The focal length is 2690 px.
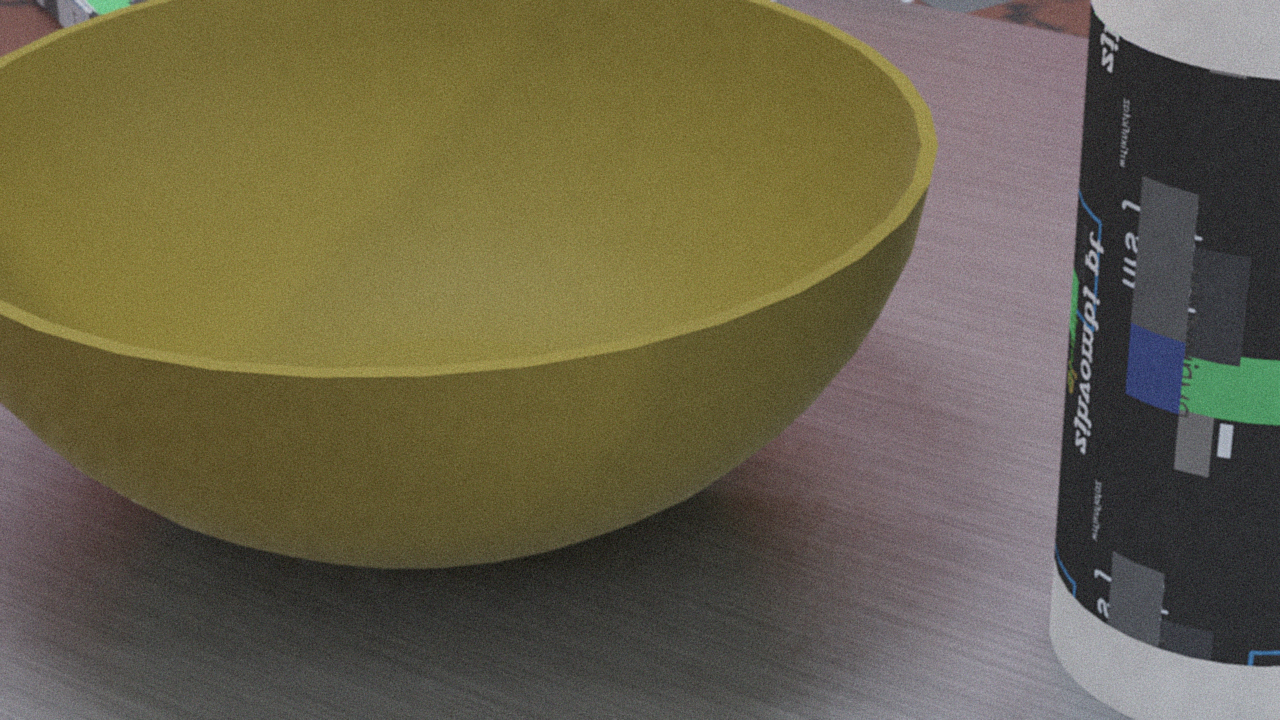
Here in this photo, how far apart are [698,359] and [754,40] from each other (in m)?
0.141

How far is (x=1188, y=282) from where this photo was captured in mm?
396

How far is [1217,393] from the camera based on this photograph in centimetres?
40.2

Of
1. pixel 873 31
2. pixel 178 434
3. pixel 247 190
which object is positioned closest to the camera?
pixel 178 434

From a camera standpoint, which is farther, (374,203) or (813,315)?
(374,203)

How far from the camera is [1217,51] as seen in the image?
1.243ft

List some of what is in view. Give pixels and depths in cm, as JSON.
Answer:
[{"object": "bowl", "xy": [441, 253], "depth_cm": 56.4}]

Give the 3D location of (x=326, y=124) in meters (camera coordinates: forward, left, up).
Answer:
(0.567, 0.066, 0.050)

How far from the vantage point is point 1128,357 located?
41.0 centimetres

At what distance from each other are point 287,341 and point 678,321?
0.260 feet

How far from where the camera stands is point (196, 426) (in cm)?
41.6

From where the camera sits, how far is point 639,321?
54.5cm

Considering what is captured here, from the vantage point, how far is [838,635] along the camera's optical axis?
45.8 centimetres

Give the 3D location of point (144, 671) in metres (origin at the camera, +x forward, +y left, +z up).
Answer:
(0.452, 0.083, -0.052)

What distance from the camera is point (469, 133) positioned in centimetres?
57.1

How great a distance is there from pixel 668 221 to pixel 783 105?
0.035 m

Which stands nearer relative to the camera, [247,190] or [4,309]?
[4,309]

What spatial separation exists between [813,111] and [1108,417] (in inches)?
5.29
